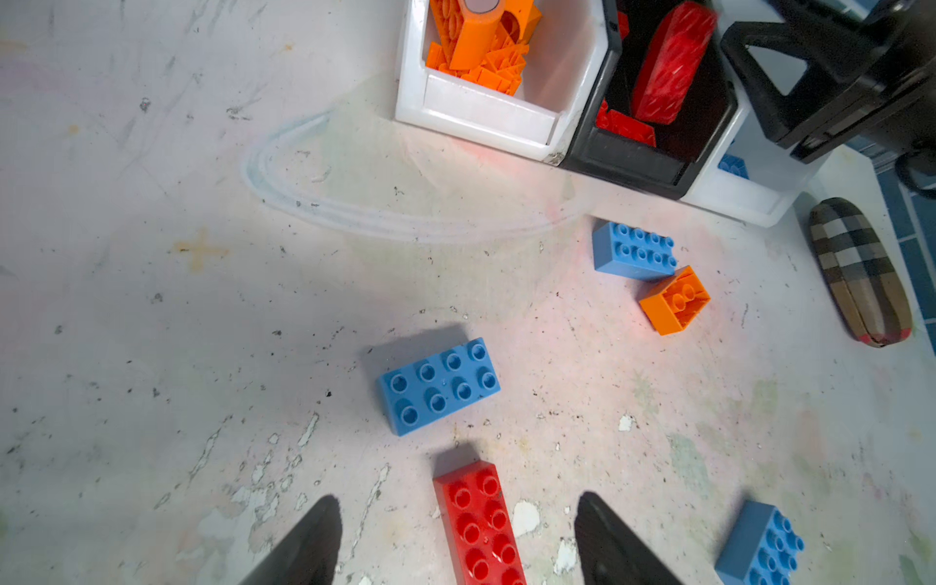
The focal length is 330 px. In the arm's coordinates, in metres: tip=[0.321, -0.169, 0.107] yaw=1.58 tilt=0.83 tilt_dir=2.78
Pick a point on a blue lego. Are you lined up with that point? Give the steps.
Blue lego: at (440, 384)
Where the gripper would land if lowered vertically: (394, 461)
Offset right in the image ≈ 0.019 m
Offset up in the image ≈ 0.037 m
Image right, in the arm's axes = (cos(yaw), sin(yaw)) = (cos(1.58), sin(1.58)) = (-0.009, 1.000)
Image up, in the arm's axes = (-sin(yaw), cos(yaw)) = (-1.000, -0.009)
Move = offset right * image right + offset up * image up = 0.019 * (-0.009, 1.000) + 0.037 * (-1.000, -0.009) = (-0.037, 0.019) m
New position = tip + move = (0.321, -0.169) + (-0.037, 0.019) = (0.284, -0.150) m
Length of the move = sqrt((-0.037)^2 + 0.019^2) = 0.042 m
Lined up (within 0.02 m)? 0.042 >= 0.02, so no
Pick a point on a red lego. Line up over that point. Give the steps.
Red lego: at (482, 545)
Where the gripper would land if lowered vertically: (394, 461)
Offset right in the image ≈ 0.044 m
Offset up in the image ≈ -0.036 m
Image right, in the arm's axes = (cos(yaw), sin(yaw)) = (cos(1.58), sin(1.58)) = (-0.009, 1.000)
Image up, in the arm's axes = (-sin(yaw), cos(yaw)) = (-1.000, -0.009)
Move = offset right * image right + offset up * image up = 0.044 * (-0.009, 1.000) + (-0.036) * (-1.000, -0.009) = (0.036, 0.044) m
New position = tip + move = (0.321, -0.169) + (0.036, 0.044) = (0.357, -0.125) m
Length of the move = sqrt(0.036^2 + 0.044^2) = 0.057 m
Lined up before moving (within 0.02 m)? 0.057 >= 0.02, so no
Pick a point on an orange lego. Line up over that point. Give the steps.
Orange lego: at (677, 297)
Where the gripper would land if lowered vertically: (394, 461)
Offset right in the image ≈ 0.213 m
Offset up in the image ≈ 0.105 m
Image right, in the arm's axes = (cos(yaw), sin(yaw)) = (cos(1.58), sin(1.58)) = (-0.009, 1.000)
Image up, in the arm's axes = (-sin(yaw), cos(yaw)) = (-1.000, -0.009)
Move = offset right * image right + offset up * image up = 0.213 * (-0.009, 1.000) + 0.105 * (-1.000, -0.009) = (-0.107, 0.212) m
New position = tip + move = (0.321, -0.169) + (-0.107, 0.212) = (0.214, 0.043) m
Length of the move = sqrt((-0.107)^2 + 0.212^2) = 0.237 m
Lined up before moving (within 0.02 m)? 0.237 >= 0.02, so no
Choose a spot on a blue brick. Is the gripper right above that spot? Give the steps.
Blue brick: at (632, 252)
Where the gripper would land if lowered vertically: (394, 461)
Offset right in the image ≈ 0.171 m
Offset up in the image ≈ 0.134 m
Image right, in the arm's axes = (cos(yaw), sin(yaw)) = (cos(1.58), sin(1.58)) = (-0.009, 1.000)
Image up, in the arm's axes = (-sin(yaw), cos(yaw)) = (-1.000, -0.009)
Move = offset right * image right + offset up * image up = 0.171 * (-0.009, 1.000) + 0.134 * (-1.000, -0.009) = (-0.136, 0.170) m
New position = tip + move = (0.321, -0.169) + (-0.136, 0.170) = (0.185, 0.001) m
Length of the move = sqrt((-0.136)^2 + 0.170^2) = 0.218 m
Lined up (within 0.02 m)? 0.218 >= 0.02, so no
